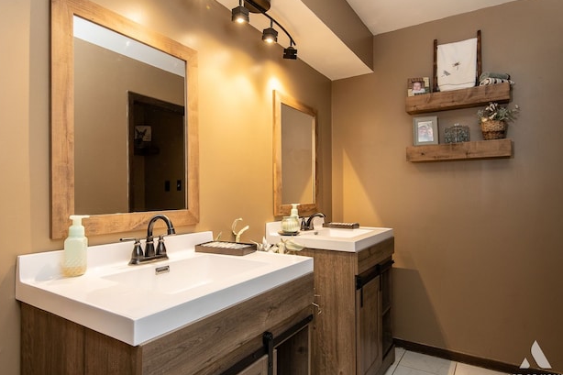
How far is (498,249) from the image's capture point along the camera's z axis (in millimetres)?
2437

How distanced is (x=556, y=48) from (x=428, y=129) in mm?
931

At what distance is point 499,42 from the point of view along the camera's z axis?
96.3 inches

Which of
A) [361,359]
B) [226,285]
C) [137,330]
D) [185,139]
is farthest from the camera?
[361,359]

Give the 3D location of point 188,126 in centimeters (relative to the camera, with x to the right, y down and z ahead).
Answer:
(-46, -30, 162)

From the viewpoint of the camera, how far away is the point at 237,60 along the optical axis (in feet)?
6.46

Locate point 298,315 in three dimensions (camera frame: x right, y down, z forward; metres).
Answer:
(0.07, 0.50, 1.29)

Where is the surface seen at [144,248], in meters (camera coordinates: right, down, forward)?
(-0.56, 0.25, 1.34)

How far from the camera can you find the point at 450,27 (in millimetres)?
2620

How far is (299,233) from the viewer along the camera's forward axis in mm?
2233

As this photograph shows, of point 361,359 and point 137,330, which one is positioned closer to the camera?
point 137,330

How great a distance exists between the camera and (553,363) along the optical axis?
2256 millimetres

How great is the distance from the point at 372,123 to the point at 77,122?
236 centimetres

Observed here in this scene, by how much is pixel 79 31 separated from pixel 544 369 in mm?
3298

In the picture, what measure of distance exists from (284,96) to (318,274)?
1.26 metres

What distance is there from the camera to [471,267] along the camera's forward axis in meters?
2.52

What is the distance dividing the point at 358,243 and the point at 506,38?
6.30 ft

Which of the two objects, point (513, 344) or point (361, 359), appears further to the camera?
point (513, 344)

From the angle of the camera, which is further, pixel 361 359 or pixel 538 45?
pixel 538 45

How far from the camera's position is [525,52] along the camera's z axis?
2.36 m

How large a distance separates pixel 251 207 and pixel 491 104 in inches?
72.8

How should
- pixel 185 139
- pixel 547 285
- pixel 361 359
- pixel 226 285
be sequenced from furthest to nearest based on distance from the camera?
pixel 547 285 > pixel 361 359 > pixel 185 139 > pixel 226 285

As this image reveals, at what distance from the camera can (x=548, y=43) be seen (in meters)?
2.30
